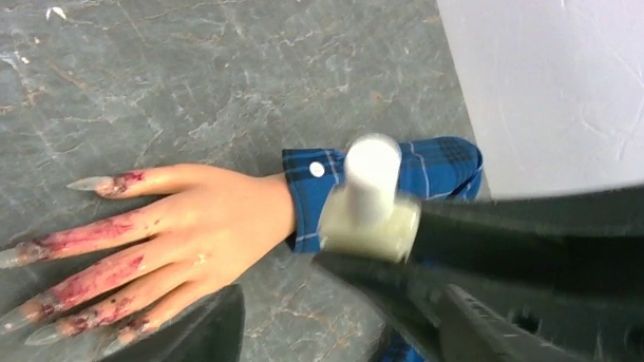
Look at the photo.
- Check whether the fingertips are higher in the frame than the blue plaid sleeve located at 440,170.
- No
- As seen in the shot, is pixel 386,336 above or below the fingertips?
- Below
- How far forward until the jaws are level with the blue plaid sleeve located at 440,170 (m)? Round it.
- 0.30 m
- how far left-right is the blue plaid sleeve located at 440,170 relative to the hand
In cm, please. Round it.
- Right: 11 cm
